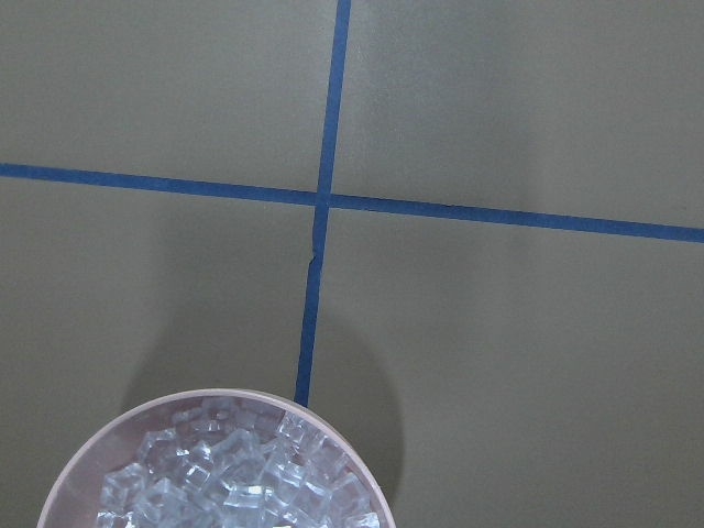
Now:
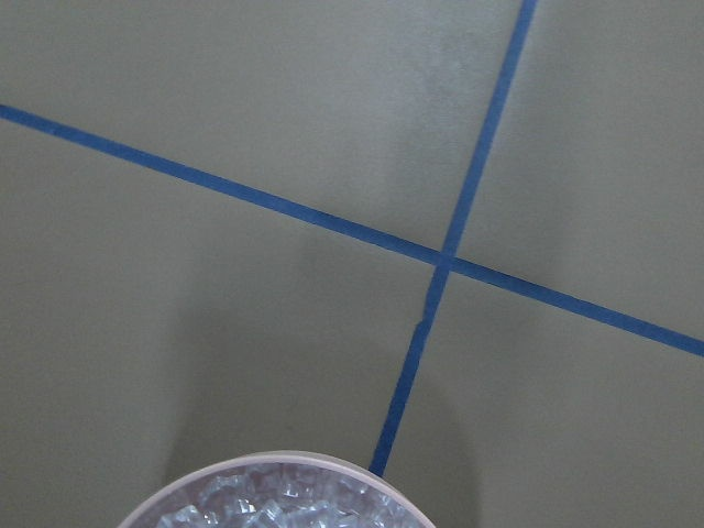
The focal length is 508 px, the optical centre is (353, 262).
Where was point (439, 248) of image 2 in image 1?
[314, 188]
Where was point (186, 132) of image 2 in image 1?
[61, 136]
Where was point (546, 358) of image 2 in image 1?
[431, 265]
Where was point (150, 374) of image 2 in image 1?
[82, 362]
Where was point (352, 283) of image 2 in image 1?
[243, 239]
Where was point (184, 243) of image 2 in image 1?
[83, 238]
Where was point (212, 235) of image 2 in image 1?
[107, 225]
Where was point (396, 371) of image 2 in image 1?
[300, 308]
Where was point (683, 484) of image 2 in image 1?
[576, 348]
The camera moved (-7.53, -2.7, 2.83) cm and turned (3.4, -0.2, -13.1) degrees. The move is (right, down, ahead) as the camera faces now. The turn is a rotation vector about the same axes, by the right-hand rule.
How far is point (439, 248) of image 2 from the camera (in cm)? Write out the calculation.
In image 1: (314, 188)
Lens distortion: small
Corrected for the turn = (314, 188) rotated by (-3.4, 0.2, 13.1) degrees = (330, 212)
Disparity in x = 330 - 439 = -109 px
Pixels from centre = 330 - 353 = -23 px
Depth = (focal length * move right - pixels from centre * move ahead) / disparity = (508 * (-7.53) - (-23) * 2.83) / (-109) = (-3825.24 - (-65.09)) / (-109) = -3760.15 / (-109) = 34.5 cm
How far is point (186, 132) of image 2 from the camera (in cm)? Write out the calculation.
In image 1: (61, 136)
Lens distortion: small
Corrected for the turn = (61, 136) rotated by (-3.4, 0.2, 13.1) degrees = (100, 106)
Disparity in x = 100 - 186 = -86 px
Pixels from centre = 100 - 353 = -253 px
Depth = (focal length * move right - pixels from centre * move ahead) / disparity = (508 * (-7.53) - (-253) * 2.83) / (-86) = (-3825.24 - (-715.99)) / (-86) = -3109.25 / (-86) = 36.2 cm
